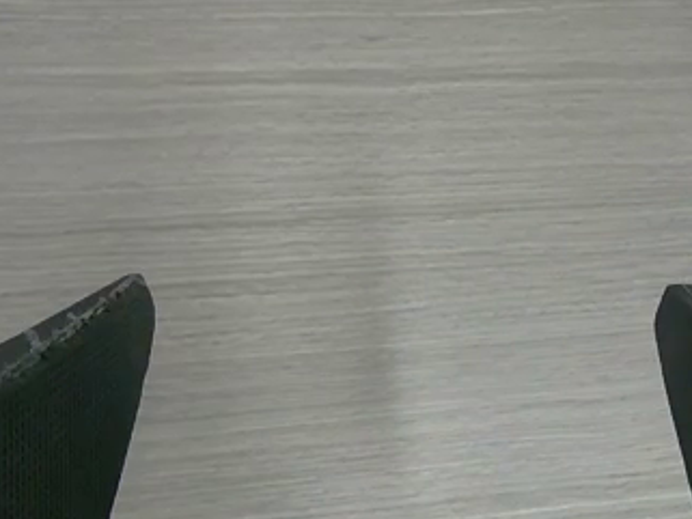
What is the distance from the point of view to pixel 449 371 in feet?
1.225

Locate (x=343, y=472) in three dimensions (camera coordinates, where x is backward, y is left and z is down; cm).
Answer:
(-36.5, 0.0, 9.0)

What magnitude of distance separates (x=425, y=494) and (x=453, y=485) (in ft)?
0.041

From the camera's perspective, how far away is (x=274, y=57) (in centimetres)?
38.6

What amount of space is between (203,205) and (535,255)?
150 mm

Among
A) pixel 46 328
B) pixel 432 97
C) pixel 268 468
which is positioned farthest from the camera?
pixel 432 97

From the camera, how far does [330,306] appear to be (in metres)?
0.373

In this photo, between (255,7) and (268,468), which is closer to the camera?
(268,468)

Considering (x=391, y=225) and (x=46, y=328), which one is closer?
(x=46, y=328)

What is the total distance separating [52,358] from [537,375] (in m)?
0.290

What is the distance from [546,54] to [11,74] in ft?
0.793

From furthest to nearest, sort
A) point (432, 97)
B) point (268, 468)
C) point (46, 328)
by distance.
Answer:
1. point (432, 97)
2. point (268, 468)
3. point (46, 328)

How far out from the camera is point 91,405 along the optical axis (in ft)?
0.425

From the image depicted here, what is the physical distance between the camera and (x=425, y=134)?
38.6 cm

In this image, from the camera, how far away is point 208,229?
374 millimetres

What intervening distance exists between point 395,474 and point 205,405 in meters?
0.085

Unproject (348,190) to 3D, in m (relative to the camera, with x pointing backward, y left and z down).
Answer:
(-0.380, -0.002, -0.031)

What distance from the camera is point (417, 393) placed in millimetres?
371

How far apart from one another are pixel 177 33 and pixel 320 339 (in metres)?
0.151

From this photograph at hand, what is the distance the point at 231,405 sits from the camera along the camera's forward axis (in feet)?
1.200

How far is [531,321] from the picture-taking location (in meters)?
0.378

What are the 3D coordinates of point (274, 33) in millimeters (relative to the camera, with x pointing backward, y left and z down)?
(-387, 32, -104)
